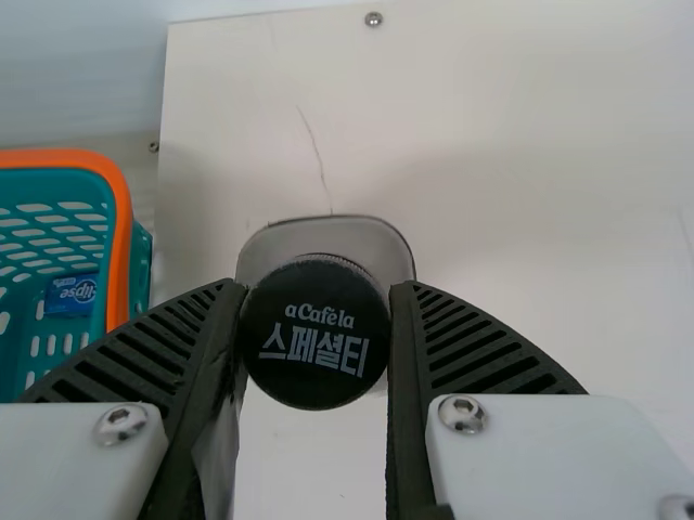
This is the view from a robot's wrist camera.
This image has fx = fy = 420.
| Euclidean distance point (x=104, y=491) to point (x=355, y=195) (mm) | 252 |
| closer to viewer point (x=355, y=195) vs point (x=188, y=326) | point (x=188, y=326) |
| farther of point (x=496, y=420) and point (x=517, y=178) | point (x=517, y=178) |
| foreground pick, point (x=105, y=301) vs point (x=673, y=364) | point (x=105, y=301) |
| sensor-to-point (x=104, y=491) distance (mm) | 55 |
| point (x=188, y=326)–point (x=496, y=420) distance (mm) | 71 |
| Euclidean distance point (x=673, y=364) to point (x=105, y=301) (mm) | 325 |
